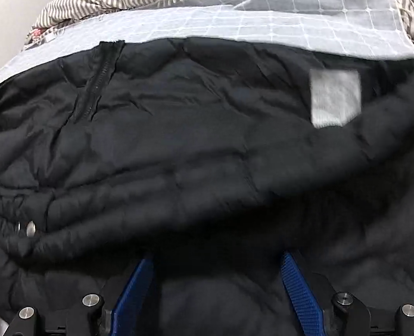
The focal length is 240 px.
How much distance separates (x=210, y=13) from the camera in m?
0.573

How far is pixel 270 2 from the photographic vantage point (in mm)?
537

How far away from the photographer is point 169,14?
2.004 ft

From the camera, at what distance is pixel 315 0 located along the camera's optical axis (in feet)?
1.606

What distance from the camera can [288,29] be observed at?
45.3 centimetres

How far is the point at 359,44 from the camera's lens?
0.389 meters

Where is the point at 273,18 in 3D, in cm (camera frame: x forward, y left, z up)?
(50.9, -16.3, 38.7)

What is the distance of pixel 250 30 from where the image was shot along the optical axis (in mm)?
468

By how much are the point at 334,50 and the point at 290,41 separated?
0.291 feet

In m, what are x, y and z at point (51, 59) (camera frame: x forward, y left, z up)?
(0.587, 0.495, 0.356)

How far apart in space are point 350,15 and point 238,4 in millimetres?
321

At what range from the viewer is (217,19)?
0.540 metres

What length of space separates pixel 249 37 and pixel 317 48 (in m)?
0.141

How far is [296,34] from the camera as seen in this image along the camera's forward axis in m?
0.430

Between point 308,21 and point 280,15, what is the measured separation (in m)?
0.082

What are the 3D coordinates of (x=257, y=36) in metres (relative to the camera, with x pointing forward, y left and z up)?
(0.439, -0.101, 0.277)
